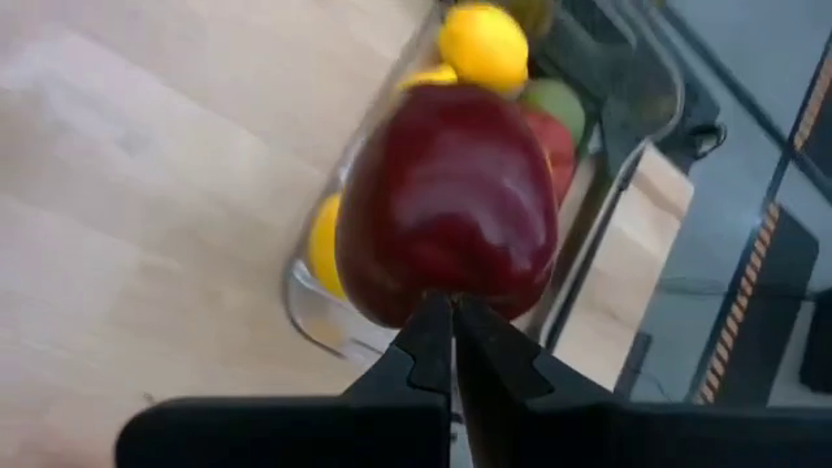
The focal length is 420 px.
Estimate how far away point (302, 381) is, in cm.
29.7
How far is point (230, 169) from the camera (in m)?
0.269
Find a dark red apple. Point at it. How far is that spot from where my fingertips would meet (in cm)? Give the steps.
Where the fingertips would meet: pixel (462, 307), depth ≈ 10.9 cm
Dark red apple: pixel (447, 202), depth ≈ 11.0 cm
Ahead = object depth - fingertip depth = 11.0 - 10.9 = 0.1 cm
Right of the fingertips ≈ -0.4 cm
Down from the fingertips ≈ -2.7 cm
Distance = sqrt(ahead^2 + right^2 + down^2) = sqrt(0.1^2 + (-0.4)^2 + (-2.7)^2) = 2.7 cm
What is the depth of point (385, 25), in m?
0.303
